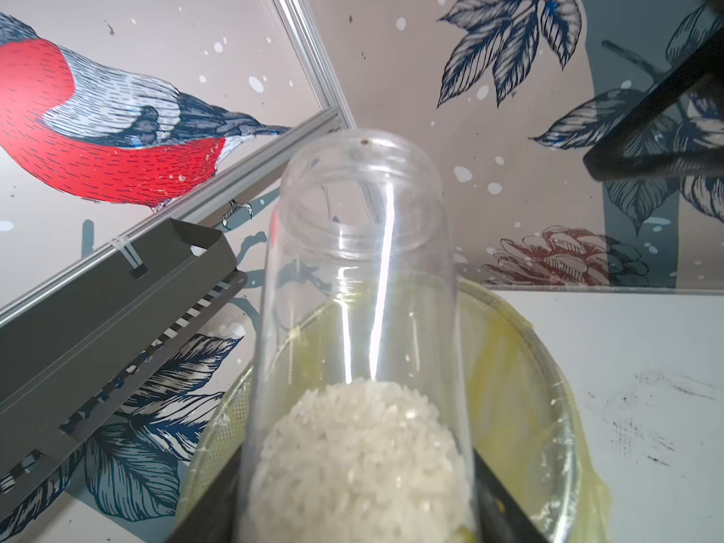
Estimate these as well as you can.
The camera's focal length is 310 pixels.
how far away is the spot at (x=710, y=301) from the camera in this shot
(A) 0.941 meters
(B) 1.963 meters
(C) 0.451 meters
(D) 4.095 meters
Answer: C
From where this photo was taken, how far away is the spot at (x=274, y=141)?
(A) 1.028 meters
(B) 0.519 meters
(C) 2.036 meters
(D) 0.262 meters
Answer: B
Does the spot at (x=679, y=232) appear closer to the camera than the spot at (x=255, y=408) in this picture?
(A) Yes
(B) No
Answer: B
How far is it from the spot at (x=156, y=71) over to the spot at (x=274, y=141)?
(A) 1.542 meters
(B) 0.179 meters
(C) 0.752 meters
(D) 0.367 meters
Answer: B
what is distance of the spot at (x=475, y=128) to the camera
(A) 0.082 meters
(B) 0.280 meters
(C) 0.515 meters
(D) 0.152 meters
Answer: C
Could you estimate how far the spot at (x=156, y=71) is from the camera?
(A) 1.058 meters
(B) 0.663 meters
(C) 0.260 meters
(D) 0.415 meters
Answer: D
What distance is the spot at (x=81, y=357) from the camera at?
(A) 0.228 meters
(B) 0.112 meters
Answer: A
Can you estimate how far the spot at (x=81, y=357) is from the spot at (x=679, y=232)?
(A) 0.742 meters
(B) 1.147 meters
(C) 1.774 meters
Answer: A
